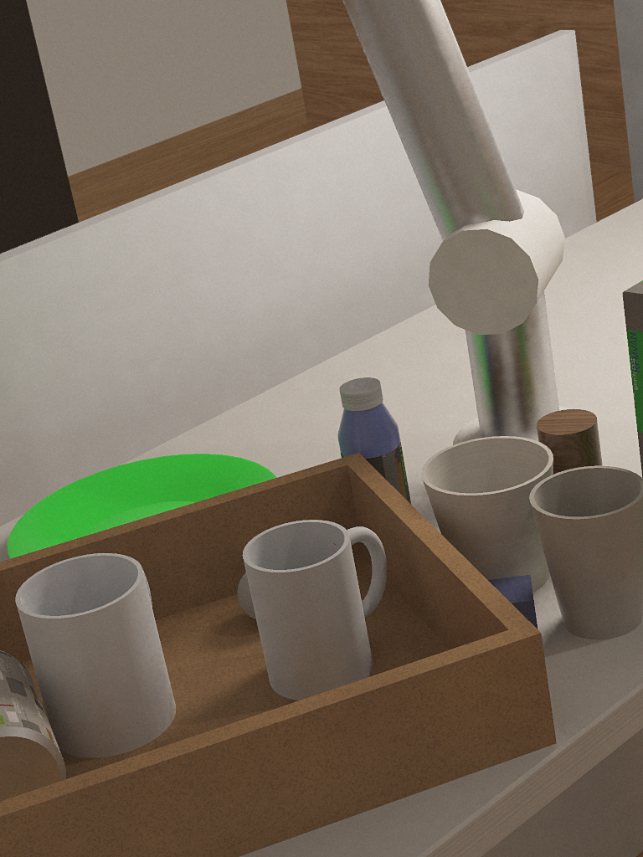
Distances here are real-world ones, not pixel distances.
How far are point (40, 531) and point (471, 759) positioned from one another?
0.488 metres

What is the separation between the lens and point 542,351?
128.3 centimetres

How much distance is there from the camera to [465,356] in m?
1.585

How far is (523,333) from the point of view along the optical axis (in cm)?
126.9

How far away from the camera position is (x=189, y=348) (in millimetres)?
1632

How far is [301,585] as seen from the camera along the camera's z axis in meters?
1.060

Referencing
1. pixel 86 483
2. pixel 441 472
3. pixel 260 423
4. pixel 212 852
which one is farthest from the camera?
pixel 260 423

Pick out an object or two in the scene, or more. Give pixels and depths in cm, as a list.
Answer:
- mug (97, 654): 104.8 cm

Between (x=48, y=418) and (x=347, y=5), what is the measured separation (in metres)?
0.505

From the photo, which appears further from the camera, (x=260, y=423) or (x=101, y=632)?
(x=260, y=423)

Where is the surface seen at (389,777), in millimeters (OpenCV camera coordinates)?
(38, 196, 981)

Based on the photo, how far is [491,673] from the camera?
0.981 metres

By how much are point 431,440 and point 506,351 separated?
0.576 ft

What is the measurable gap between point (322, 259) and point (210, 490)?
0.408 metres

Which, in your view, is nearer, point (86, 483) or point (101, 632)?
point (101, 632)

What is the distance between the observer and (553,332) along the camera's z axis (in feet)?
5.253

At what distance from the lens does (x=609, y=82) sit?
505.3 centimetres

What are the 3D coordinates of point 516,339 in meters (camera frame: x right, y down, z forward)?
(0.142, -0.065, 1.270)
